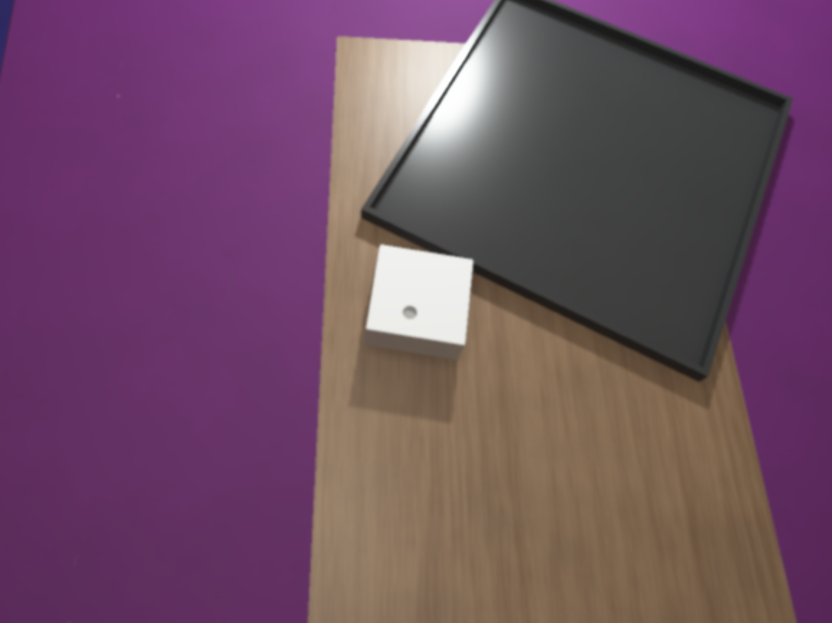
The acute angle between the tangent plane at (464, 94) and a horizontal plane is 0°.
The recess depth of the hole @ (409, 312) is 0.9 cm.
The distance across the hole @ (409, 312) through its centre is 1.0 cm.
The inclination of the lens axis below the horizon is 65°.
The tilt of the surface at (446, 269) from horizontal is 0°.
